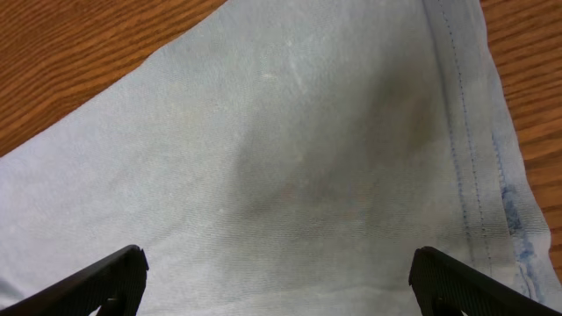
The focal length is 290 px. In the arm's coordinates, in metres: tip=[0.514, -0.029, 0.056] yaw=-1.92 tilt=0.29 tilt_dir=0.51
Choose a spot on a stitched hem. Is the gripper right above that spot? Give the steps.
Stitched hem: pixel (475, 150)
Where the gripper would land: (303, 197)
Error right in the picture ≈ 0.076 m
Error up in the picture ≈ 0.030 m
Picture right, in the arm's axes = (cos(yaw), sin(yaw)) = (cos(-1.92), sin(-1.92)) = (-0.342, -0.940)
Picture up, in the arm's axes = (-sin(yaw), cos(yaw)) = (0.940, -0.342)
Move = error right · picture right + error up · picture up = 0.076 · (-0.342, -0.940) + 0.030 · (0.940, -0.342) = (0.002, -0.082) m
New position = tip + move = (0.514, -0.029) + (0.002, -0.082) = (0.516, -0.111) m
Length of the move = √(0.002² + (-0.082)²) = 0.082 m
Lined up (within 0.02 m)? 0.082 ≥ 0.02, so no
